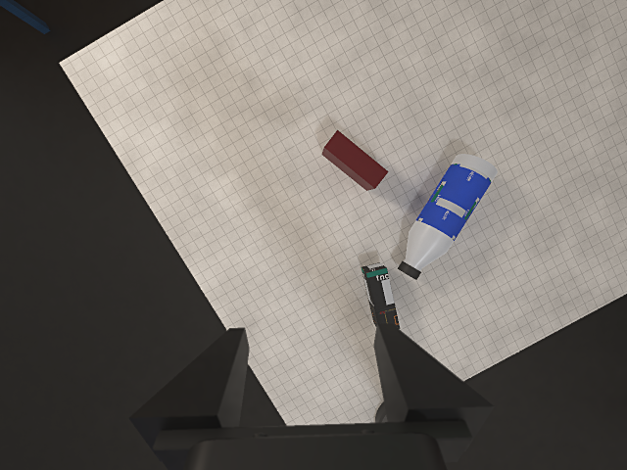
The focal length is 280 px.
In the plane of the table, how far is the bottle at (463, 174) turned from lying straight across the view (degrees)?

59°

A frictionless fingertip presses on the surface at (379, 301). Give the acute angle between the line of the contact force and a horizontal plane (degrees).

89°

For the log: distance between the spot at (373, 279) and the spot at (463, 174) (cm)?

17.9 cm

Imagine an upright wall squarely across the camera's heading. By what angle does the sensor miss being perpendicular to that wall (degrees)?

6°

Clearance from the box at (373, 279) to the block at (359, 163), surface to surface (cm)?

10.8 cm

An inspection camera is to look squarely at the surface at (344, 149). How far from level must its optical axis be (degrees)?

90°

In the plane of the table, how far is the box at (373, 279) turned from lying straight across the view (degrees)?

76°

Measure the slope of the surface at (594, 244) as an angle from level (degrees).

0°

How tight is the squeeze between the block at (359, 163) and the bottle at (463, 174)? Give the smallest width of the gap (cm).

7.4 cm

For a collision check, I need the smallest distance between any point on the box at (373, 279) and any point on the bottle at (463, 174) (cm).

1.7 cm

